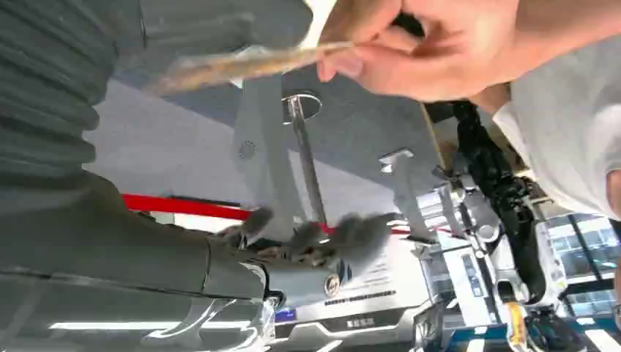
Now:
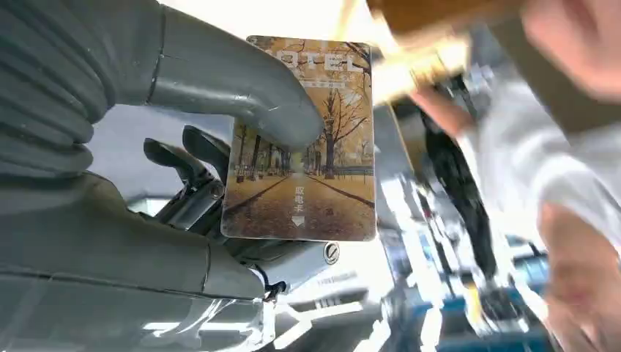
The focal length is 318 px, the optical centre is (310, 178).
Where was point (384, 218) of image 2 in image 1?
[419, 232]
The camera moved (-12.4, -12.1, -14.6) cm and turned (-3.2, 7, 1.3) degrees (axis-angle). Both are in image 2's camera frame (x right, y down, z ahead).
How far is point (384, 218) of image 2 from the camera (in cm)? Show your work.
Same point in image 1: (419, 232)
Lens distortion: small
Corrected for the turn = (419, 232) rotated by (3.2, -7, -1.3) degrees = (377, 210)
Shift in y = 210 − 218 = -8 px, too small to triangulate
Depth ≈ 365.8 cm
